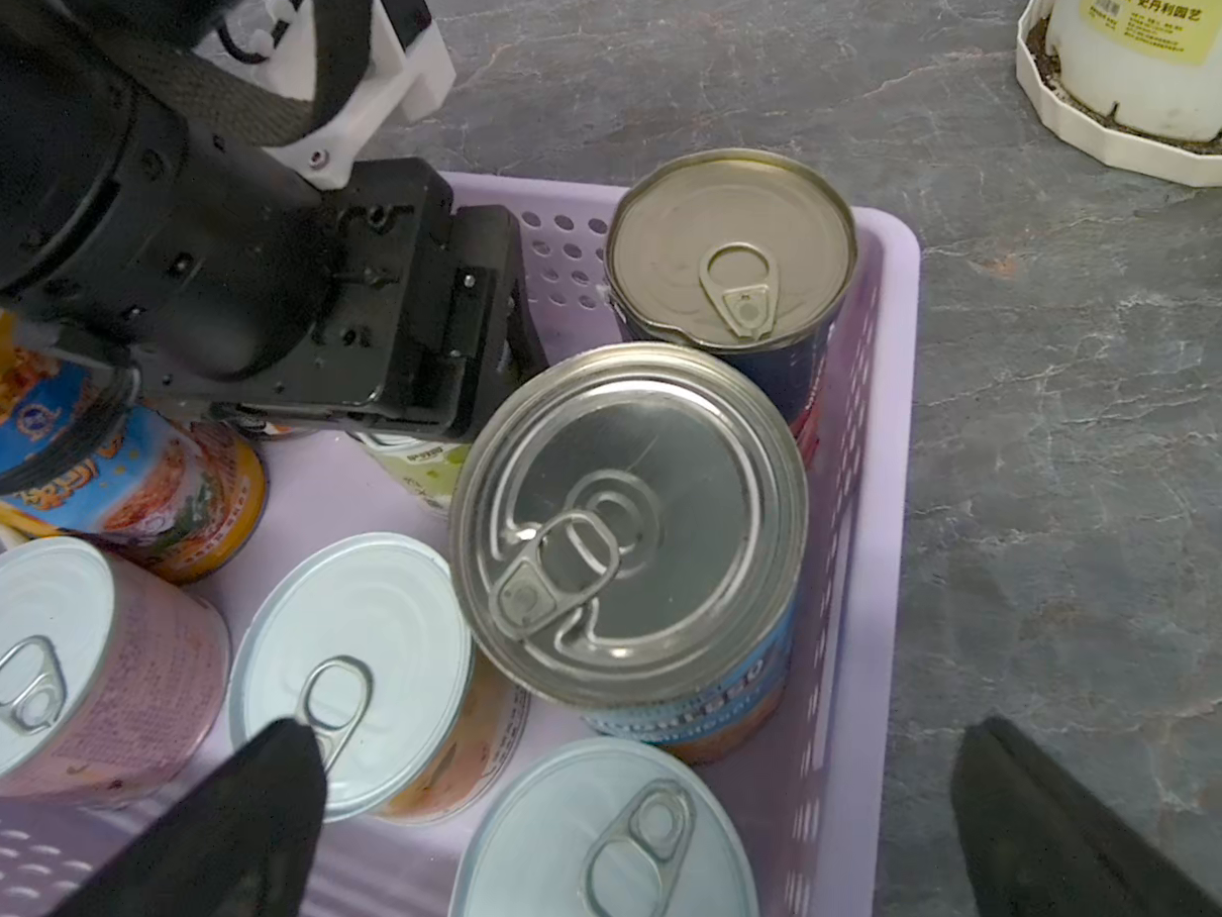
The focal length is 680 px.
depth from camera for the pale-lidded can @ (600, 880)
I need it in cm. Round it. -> Depth: 17 centimeters.
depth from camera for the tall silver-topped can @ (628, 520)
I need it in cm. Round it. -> Depth: 16 centimeters.
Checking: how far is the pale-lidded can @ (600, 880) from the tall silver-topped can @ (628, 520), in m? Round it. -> The distance is about 0.08 meters.
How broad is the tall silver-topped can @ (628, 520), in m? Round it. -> About 0.08 meters.
